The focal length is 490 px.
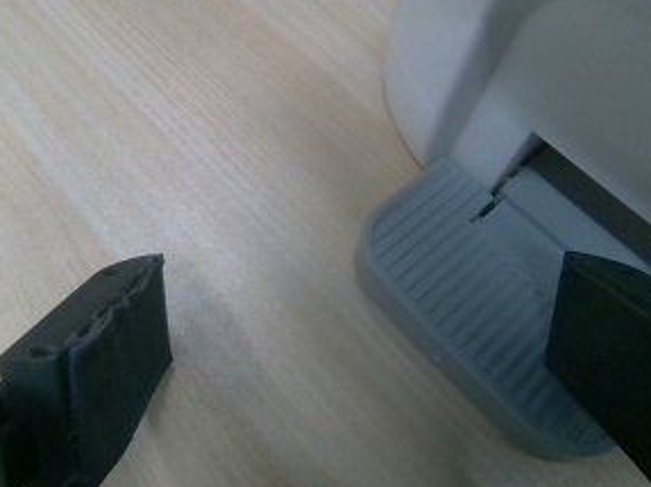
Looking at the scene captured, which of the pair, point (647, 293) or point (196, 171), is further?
point (196, 171)

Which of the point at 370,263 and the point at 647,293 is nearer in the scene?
the point at 647,293

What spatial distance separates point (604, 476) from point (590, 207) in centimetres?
5.8

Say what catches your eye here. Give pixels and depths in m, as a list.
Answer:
- grey pedal [468,300]: 0.113 m

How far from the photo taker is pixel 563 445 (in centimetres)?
10.1

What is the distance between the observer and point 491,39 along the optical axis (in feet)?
0.318

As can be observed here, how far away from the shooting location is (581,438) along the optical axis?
100mm

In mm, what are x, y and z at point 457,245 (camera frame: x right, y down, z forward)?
(31, 1, 119)

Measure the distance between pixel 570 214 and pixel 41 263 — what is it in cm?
12.8

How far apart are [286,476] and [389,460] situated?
0.022 m

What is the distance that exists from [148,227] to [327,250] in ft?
0.150

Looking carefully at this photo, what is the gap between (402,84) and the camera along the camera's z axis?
0.130 metres

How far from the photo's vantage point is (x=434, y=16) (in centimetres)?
10.7

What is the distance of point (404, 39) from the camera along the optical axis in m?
0.123

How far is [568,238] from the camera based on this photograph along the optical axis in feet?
0.392

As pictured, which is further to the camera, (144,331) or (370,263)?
(370,263)

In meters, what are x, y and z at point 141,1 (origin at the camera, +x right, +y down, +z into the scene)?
(-0.060, -0.080, 0.159)

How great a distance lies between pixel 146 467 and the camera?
0.325ft
